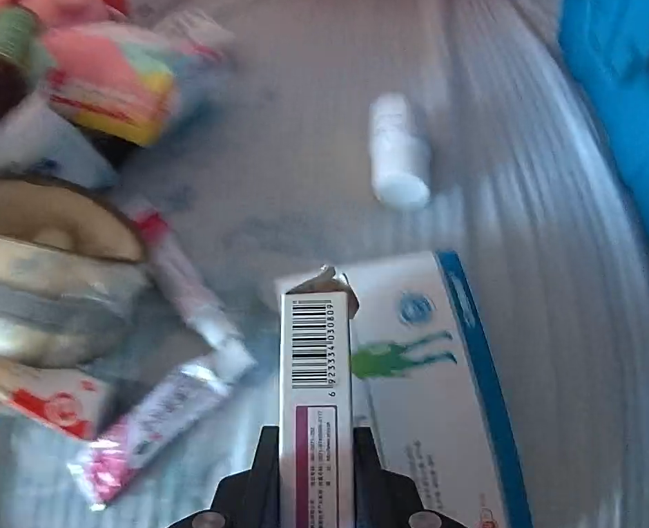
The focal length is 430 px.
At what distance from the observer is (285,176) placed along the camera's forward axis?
0.200m

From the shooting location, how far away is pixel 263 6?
299 mm

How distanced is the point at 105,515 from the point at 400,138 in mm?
199

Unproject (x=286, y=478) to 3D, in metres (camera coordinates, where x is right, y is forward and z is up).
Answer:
(-0.009, 0.093, -0.051)

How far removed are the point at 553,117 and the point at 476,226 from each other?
0.354 ft

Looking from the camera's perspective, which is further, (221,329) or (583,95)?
(583,95)

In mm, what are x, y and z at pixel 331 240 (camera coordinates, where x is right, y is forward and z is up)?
(3, 181, 10)

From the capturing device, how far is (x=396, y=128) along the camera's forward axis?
185mm

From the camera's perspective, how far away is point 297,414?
0.101 metres

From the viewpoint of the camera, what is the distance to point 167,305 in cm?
16.5

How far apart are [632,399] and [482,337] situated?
78mm

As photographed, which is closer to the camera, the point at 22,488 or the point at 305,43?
the point at 22,488

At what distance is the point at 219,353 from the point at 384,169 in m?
0.102

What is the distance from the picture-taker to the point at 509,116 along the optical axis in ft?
0.714

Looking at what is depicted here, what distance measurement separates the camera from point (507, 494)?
0.373ft

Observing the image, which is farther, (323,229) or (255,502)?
(323,229)

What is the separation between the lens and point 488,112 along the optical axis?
0.718 feet

